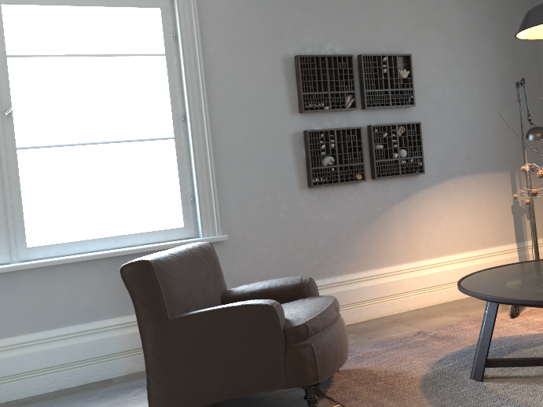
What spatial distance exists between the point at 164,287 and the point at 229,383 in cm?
54

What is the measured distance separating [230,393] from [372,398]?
67cm

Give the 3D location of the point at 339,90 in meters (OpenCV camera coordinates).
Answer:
(0.50, -0.83, 5.10)

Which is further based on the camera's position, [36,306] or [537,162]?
[537,162]

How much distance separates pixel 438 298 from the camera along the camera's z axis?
5453mm

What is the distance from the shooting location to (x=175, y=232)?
15.3 ft

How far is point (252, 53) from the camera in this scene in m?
4.89

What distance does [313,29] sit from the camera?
5093 millimetres

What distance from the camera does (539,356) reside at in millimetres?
3637

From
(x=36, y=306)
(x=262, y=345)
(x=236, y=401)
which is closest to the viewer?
(x=262, y=345)

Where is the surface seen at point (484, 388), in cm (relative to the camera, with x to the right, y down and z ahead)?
(100, 87, 325)

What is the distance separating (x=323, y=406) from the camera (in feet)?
11.0

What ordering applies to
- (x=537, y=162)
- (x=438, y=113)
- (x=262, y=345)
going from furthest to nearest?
(x=537, y=162) > (x=438, y=113) > (x=262, y=345)

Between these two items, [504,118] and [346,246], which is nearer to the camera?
[346,246]

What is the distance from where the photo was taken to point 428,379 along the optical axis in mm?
3518

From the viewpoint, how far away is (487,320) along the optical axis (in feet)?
11.0

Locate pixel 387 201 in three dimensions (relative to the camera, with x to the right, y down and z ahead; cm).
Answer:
(90, -1, 533)

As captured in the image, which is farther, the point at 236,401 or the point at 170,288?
the point at 236,401

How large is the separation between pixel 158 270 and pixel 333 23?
266 centimetres

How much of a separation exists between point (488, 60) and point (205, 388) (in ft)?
12.8

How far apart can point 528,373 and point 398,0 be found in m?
3.19

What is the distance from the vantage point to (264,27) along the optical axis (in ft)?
16.2

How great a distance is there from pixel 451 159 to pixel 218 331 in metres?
3.06
